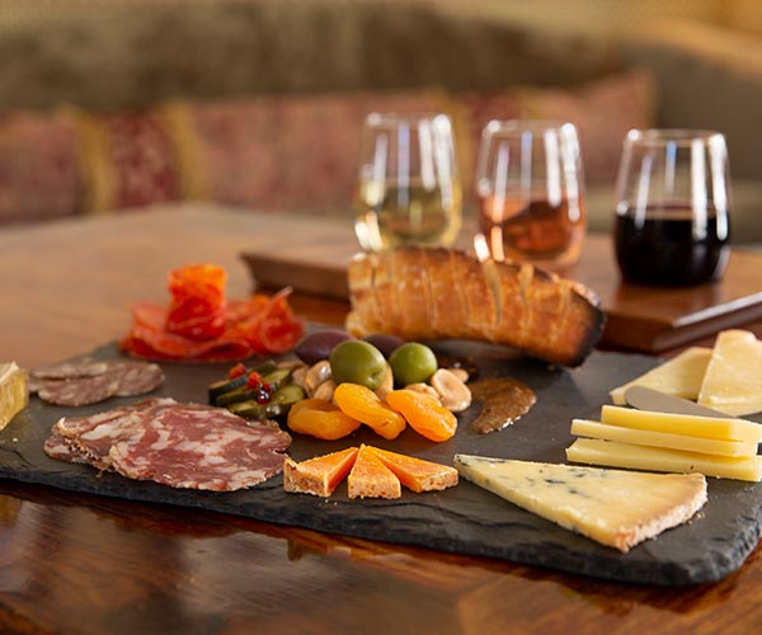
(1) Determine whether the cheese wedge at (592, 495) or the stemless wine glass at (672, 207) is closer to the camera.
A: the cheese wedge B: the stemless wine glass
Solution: A
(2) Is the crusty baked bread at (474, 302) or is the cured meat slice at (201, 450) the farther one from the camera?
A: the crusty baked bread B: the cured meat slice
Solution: A
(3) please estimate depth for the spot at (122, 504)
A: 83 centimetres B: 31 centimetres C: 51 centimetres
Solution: A
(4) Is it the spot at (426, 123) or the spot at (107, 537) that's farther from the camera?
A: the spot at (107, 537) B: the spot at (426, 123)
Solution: B
